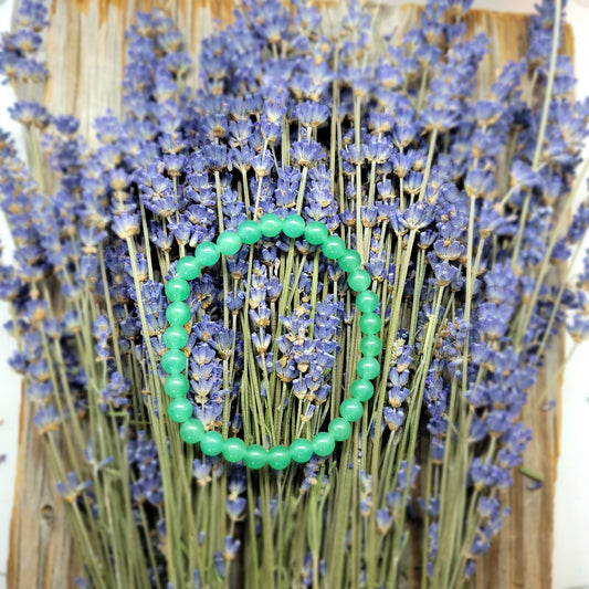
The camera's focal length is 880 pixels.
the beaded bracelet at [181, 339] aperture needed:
0.056 metres
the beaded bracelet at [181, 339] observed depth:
0.230 metres
